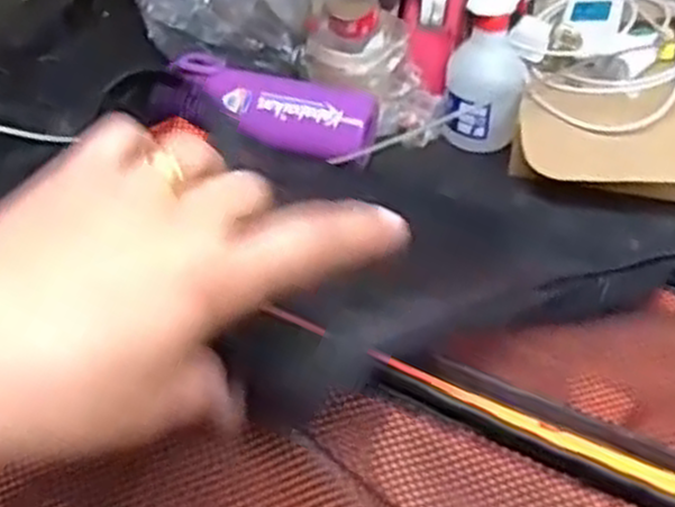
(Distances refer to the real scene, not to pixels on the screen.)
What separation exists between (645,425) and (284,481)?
0.143 metres

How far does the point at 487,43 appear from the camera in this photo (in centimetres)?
86.4

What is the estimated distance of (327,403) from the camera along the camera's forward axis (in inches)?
12.37

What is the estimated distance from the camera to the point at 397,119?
935 millimetres

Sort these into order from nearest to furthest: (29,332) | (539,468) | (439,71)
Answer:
(29,332)
(539,468)
(439,71)

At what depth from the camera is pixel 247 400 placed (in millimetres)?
311

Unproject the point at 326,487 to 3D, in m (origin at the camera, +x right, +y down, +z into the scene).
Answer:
(-0.004, 0.078, 0.305)

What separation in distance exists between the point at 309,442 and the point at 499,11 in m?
0.618

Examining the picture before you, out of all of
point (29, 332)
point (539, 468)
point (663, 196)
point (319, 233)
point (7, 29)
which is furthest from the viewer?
point (7, 29)

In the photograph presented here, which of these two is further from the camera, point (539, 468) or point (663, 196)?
point (663, 196)

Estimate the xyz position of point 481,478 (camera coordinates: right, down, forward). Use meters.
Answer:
(0.049, 0.076, 0.310)

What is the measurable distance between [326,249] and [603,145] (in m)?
0.601

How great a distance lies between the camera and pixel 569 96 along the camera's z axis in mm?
861

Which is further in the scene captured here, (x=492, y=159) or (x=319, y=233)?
(x=492, y=159)

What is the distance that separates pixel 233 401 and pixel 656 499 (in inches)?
5.64

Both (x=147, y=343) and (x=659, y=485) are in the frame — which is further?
(x=659, y=485)

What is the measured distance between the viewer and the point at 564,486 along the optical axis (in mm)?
305

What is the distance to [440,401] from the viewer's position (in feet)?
1.008

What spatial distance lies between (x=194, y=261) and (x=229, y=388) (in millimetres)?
71

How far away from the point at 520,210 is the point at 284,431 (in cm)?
61.4

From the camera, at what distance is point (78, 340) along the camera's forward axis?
0.761ft

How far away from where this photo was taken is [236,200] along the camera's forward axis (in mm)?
285

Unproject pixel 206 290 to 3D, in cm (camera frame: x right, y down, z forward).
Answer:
(-3.7, 1.0, 25.4)
